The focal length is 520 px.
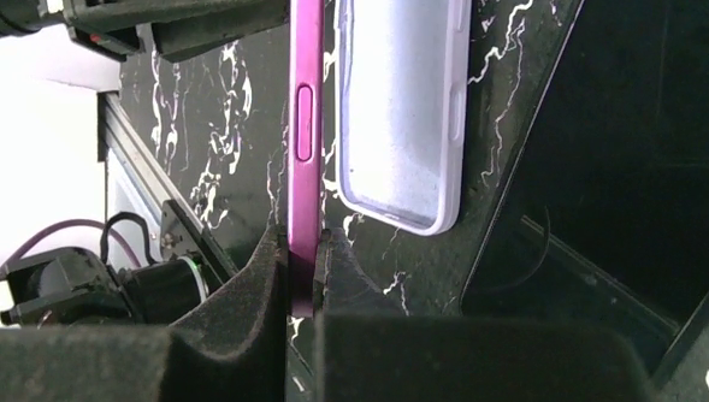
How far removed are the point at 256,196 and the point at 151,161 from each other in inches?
8.81

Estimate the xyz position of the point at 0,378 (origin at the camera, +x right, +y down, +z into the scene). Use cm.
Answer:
(-2.1, 1.1, 3.1)

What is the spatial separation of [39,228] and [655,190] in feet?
2.34

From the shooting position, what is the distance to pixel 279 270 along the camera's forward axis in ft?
0.35

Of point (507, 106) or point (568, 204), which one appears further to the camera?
point (507, 106)

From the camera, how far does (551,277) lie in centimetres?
18.7

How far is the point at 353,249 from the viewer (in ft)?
0.95

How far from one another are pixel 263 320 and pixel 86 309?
330 millimetres

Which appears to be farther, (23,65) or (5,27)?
(23,65)

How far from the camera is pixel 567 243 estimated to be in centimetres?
18.0

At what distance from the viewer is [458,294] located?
9.28 inches

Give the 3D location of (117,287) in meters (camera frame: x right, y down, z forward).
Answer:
(-0.182, 0.066, 0.396)

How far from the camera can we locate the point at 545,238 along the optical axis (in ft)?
0.61

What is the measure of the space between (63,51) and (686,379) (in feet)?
2.06

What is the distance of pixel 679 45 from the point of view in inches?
5.64

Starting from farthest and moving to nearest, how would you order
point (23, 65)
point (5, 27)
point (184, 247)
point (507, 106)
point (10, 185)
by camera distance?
point (10, 185)
point (23, 65)
point (184, 247)
point (5, 27)
point (507, 106)

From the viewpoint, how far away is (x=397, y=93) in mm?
243

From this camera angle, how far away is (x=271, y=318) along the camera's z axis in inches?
3.28

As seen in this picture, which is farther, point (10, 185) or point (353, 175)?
point (10, 185)

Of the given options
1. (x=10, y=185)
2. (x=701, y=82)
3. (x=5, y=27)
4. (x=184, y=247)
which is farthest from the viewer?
(x=10, y=185)

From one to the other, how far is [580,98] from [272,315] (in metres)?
0.13

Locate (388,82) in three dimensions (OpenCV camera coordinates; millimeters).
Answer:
(16, -56, 247)

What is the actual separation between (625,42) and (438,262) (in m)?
0.12
